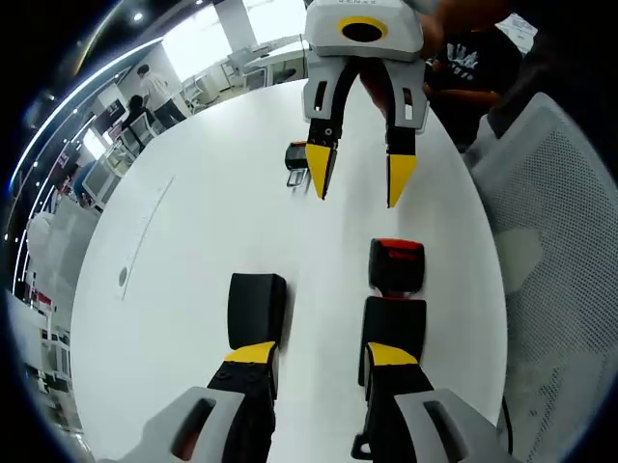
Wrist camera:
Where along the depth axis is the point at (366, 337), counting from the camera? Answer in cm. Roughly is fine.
About 14 cm
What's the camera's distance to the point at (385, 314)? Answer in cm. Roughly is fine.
About 14 cm
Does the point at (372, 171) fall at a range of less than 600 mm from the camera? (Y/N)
Y
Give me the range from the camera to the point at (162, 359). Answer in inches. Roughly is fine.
About 7 in
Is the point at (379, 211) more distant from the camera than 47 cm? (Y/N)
N
